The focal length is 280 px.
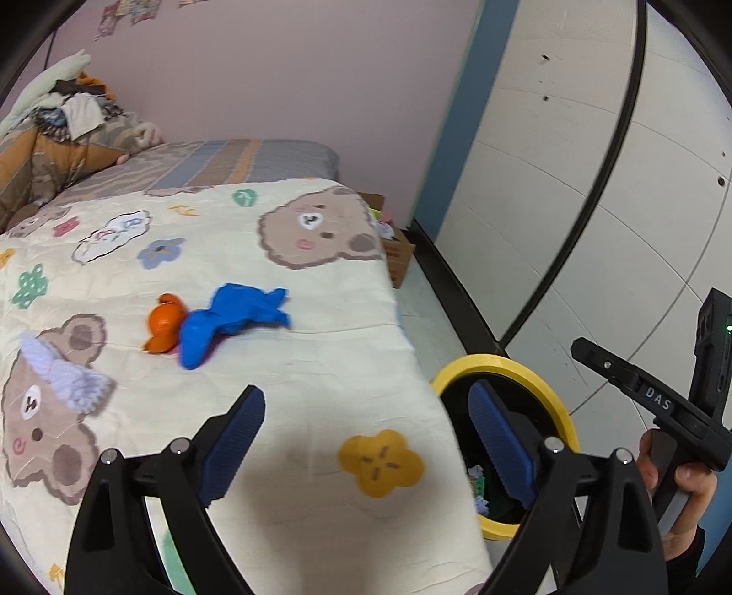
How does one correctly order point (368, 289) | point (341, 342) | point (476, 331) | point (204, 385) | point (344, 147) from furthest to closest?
point (344, 147) > point (476, 331) > point (368, 289) > point (341, 342) > point (204, 385)

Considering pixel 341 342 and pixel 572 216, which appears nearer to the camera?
pixel 341 342

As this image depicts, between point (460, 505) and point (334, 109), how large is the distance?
1681 millimetres

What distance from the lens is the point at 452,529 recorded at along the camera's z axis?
0.168 m

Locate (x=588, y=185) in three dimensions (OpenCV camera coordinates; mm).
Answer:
(673, -380, 587)

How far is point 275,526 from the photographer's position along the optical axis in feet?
0.476

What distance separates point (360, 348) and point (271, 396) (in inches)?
4.12

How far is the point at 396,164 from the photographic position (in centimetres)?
155.1

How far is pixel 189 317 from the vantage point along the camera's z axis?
22.6 cm

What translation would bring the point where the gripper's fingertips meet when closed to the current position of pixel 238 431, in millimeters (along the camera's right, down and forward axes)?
(-44, 7, -48)

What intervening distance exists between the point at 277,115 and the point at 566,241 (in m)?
1.496

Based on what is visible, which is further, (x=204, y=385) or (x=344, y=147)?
(x=344, y=147)

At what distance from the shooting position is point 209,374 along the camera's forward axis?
0.722ft

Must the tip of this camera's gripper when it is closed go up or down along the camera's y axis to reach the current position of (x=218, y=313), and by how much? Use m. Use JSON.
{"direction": "up", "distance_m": 0.032}

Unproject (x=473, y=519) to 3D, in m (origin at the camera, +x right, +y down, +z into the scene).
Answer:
(0.091, 0.177, 0.178)

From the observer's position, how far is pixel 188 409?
190 millimetres

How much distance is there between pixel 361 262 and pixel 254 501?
0.298m

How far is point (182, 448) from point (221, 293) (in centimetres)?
22.6

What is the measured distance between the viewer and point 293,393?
23.6 centimetres

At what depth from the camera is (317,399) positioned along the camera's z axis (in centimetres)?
23.9

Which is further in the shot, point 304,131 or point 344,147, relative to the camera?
point 344,147

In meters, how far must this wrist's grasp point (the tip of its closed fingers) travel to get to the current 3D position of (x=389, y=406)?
0.131

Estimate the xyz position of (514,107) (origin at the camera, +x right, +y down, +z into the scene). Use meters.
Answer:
(0.620, -0.852, 0.823)

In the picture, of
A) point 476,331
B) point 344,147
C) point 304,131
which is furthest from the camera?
point 344,147

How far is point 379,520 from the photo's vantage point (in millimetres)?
169

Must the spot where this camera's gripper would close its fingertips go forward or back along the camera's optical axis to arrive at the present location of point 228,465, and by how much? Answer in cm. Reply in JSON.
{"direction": "back", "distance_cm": 5.9}

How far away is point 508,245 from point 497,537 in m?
0.998
